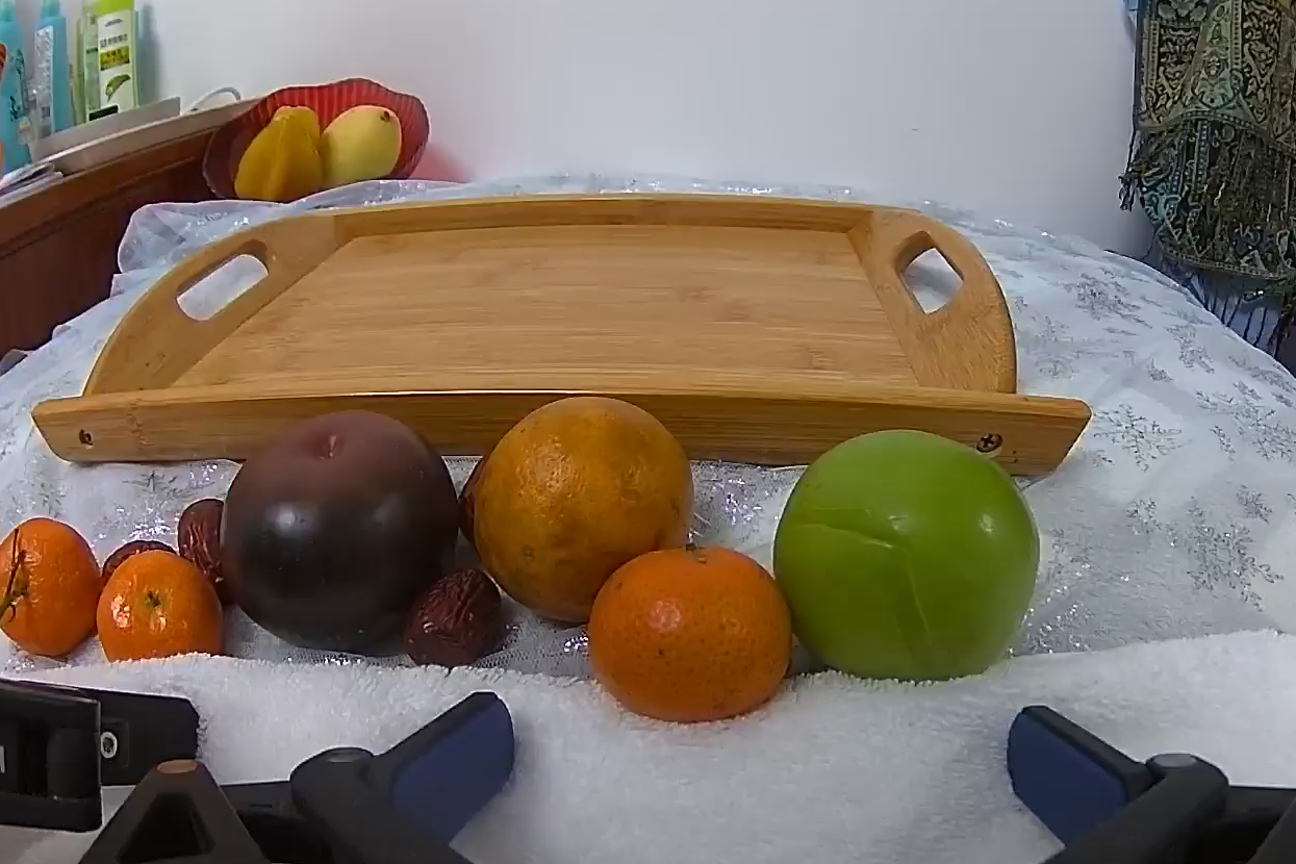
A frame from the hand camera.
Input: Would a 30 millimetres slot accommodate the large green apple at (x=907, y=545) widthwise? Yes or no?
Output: no
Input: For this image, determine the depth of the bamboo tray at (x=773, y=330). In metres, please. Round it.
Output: 0.30 metres
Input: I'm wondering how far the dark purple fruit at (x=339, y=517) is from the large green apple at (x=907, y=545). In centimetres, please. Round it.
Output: 12 centimetres
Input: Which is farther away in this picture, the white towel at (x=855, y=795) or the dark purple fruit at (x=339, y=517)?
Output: the dark purple fruit
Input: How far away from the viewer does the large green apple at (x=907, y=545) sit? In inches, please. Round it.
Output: 6 inches
